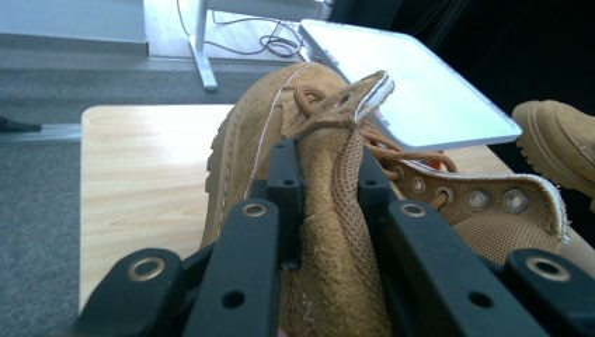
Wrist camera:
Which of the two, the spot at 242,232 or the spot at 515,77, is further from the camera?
It would be the spot at 515,77.
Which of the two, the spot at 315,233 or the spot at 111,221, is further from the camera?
It would be the spot at 111,221.
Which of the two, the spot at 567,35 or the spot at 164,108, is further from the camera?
It would be the spot at 567,35.
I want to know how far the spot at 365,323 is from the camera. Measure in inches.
Roughly 2.8 in from the viewpoint.
